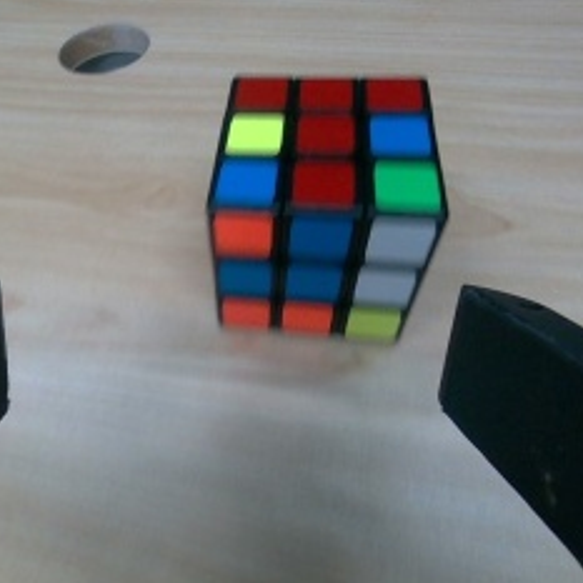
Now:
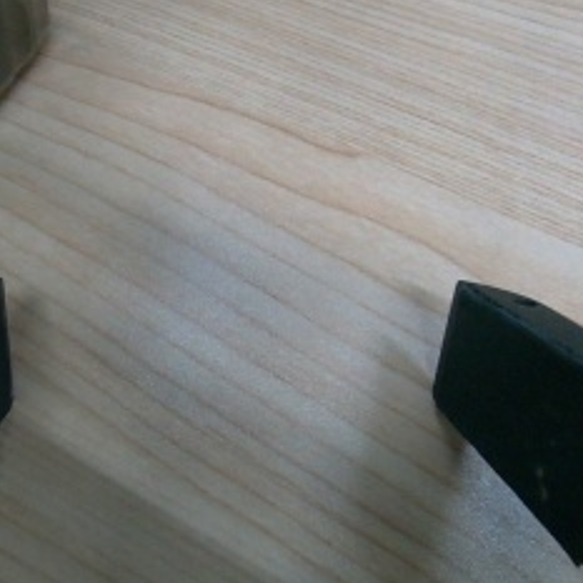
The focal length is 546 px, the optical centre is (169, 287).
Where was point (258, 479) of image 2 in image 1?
out of view
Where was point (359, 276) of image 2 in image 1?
out of view
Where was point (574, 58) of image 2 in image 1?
[77, 405]
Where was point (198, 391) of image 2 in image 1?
out of view
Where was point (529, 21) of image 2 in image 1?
[47, 371]
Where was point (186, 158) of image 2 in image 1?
out of view
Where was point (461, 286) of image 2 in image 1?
on the gripper
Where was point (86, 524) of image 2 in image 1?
out of view
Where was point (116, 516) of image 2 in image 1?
out of view
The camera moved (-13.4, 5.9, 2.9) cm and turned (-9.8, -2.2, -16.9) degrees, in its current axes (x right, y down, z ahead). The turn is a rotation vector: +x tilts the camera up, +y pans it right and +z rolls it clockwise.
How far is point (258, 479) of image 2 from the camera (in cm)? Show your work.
Match in image 1: out of view, so can't triangulate
Depth: about 9.4 cm
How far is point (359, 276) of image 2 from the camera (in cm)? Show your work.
Match in image 1: out of view, so can't triangulate
Depth: about 11.2 cm
